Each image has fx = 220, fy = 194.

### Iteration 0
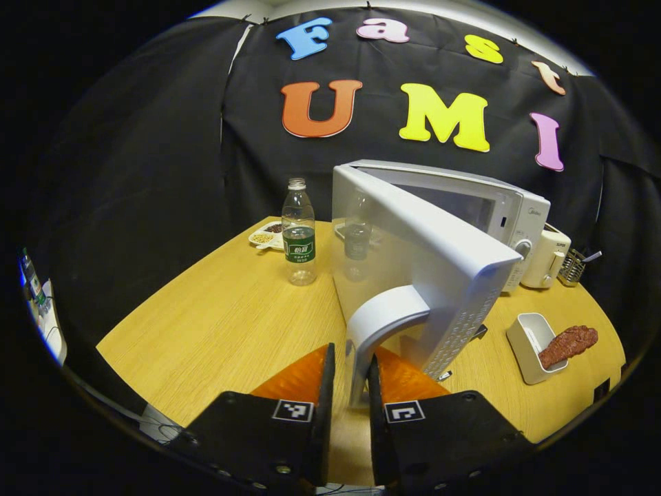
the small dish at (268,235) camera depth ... 60.8 centimetres
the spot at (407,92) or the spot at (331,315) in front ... the spot at (331,315)
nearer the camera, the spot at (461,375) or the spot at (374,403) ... the spot at (374,403)
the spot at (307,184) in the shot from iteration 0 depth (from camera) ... 76.9 centimetres

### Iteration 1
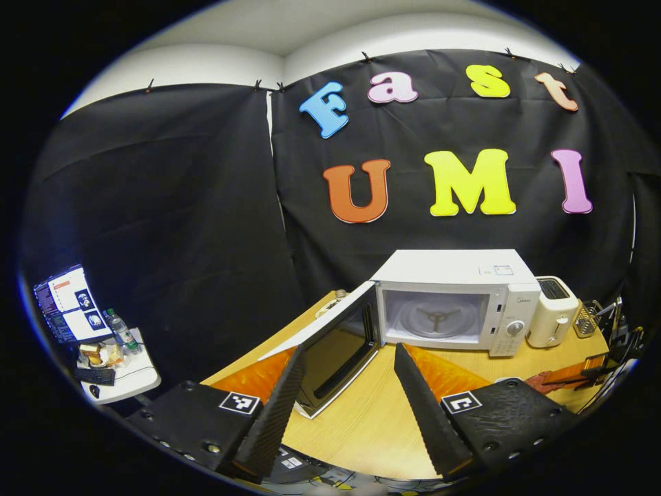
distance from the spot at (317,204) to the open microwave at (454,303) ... 73.8 centimetres

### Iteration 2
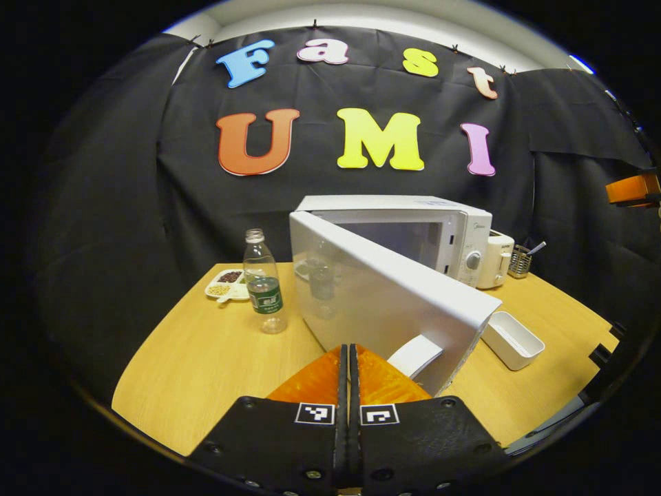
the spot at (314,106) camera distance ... 66.7 centimetres
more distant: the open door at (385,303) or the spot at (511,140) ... the spot at (511,140)
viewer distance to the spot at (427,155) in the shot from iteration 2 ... 76.7 centimetres
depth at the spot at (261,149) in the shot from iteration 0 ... 73.5 centimetres
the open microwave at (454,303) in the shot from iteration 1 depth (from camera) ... 61.4 centimetres
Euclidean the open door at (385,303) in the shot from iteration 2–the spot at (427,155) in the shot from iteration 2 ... 85.5 centimetres
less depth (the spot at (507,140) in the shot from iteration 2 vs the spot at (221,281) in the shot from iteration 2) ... the spot at (221,281) in the shot from iteration 2
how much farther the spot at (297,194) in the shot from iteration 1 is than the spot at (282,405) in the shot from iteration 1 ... 93.2 centimetres
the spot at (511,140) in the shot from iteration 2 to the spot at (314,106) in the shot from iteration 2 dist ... 94.7 centimetres
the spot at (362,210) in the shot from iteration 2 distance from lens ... 36.8 centimetres
